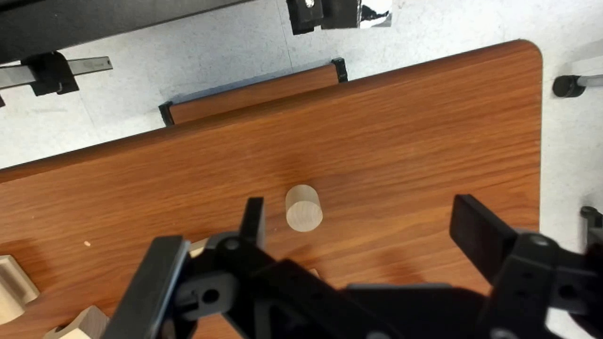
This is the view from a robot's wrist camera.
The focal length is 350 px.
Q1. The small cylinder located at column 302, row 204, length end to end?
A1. Probably 4.0cm.

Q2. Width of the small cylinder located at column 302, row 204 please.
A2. The small cylinder located at column 302, row 204: about 2.8cm.

